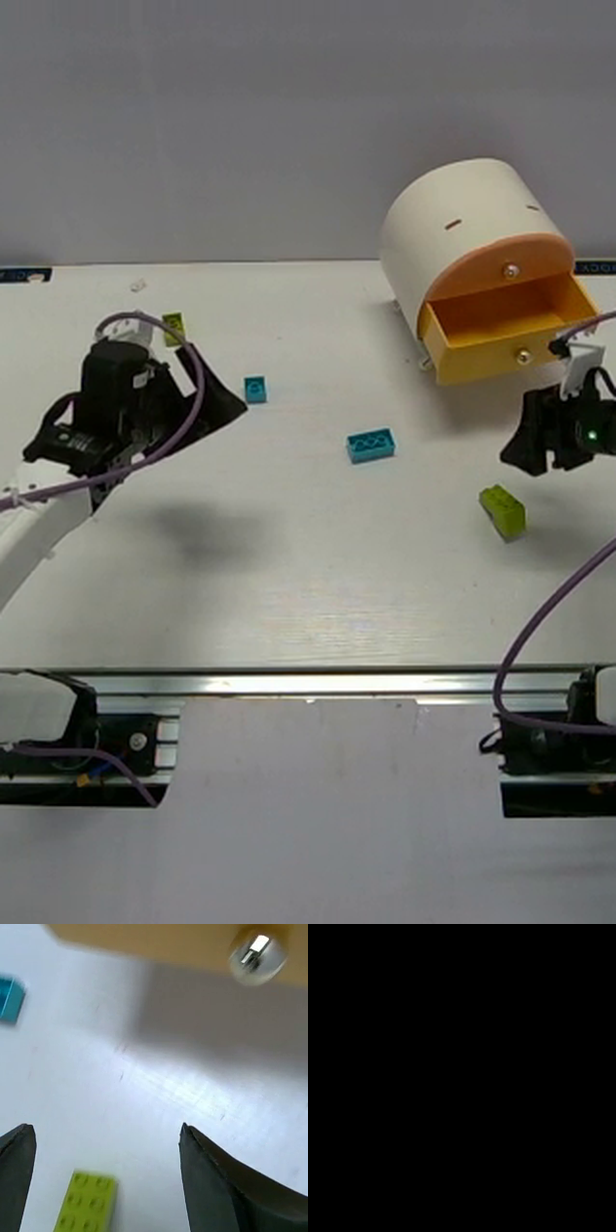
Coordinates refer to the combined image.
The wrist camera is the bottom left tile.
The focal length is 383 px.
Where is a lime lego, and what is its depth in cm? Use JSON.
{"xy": [82, 1222], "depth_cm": 25.2}
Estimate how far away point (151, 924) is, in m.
0.167
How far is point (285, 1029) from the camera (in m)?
0.277
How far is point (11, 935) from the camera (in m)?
0.336
